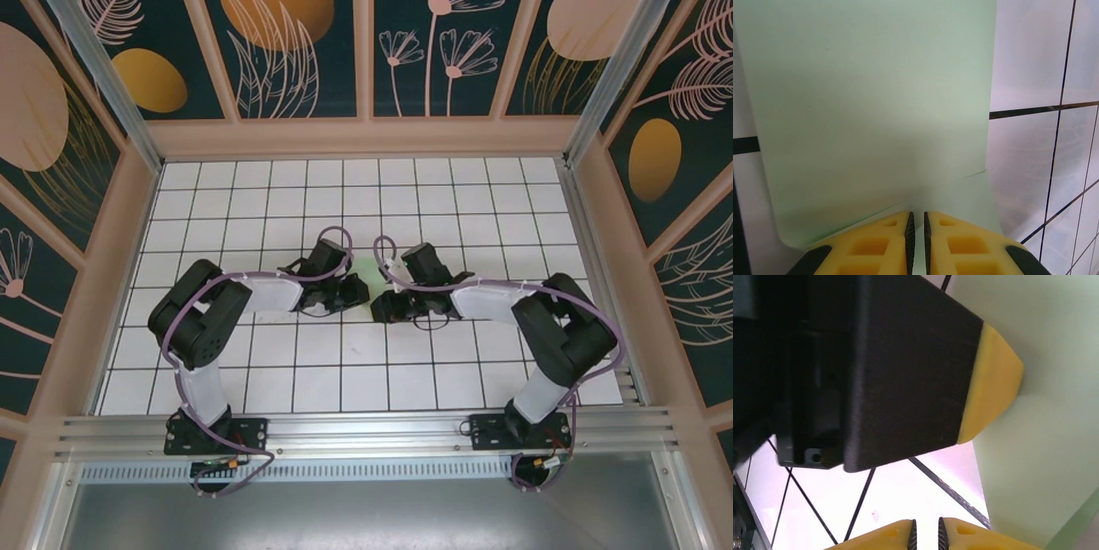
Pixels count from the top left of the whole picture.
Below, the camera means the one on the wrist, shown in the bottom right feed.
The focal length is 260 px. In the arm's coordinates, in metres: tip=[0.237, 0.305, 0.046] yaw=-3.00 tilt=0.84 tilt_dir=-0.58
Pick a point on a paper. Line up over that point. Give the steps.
Paper: pixel (1067, 407)
Where the gripper would land: (977, 512)
Error right in the picture ~ 0.040 m
Error up in the picture ~ 0.044 m
Picture right, in the arm's axes = (cos(yaw), sin(yaw)) = (cos(-3.00), sin(-3.00)) = (-0.990, -0.141)
Picture up, in the arm's axes = (-sin(yaw), cos(yaw)) = (0.141, -0.990)
Move = error right * picture right + error up * picture up = 0.040 * (-0.990, -0.141) + 0.044 * (0.141, -0.990) = (-0.033, -0.049) m
Target = tip + move = (0.237, 0.305) + (-0.033, -0.049) = (0.204, 0.256) m
Distance to move = sqrt((-0.033)**2 + (-0.049)**2) = 0.059 m
Lined up already (within 0.02 m)? 0.059 >= 0.02, so no
